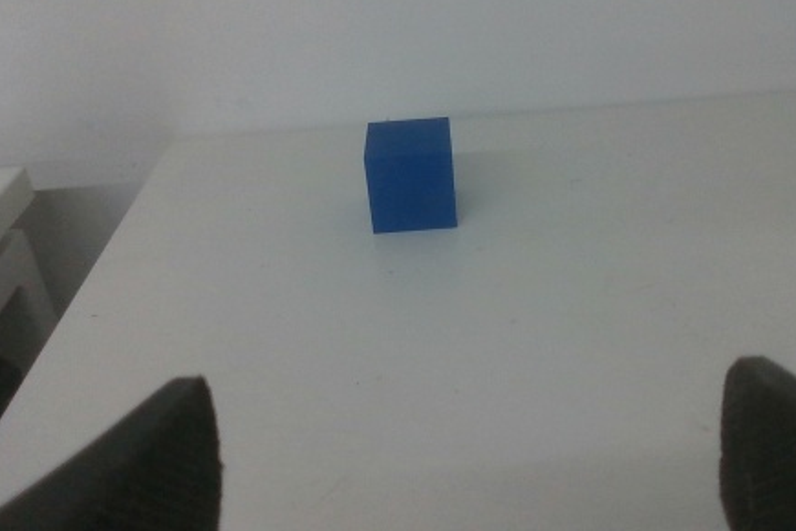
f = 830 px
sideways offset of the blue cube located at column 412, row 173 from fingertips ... left by 2.5 centimetres
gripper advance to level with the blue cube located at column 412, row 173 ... 34.9 centimetres
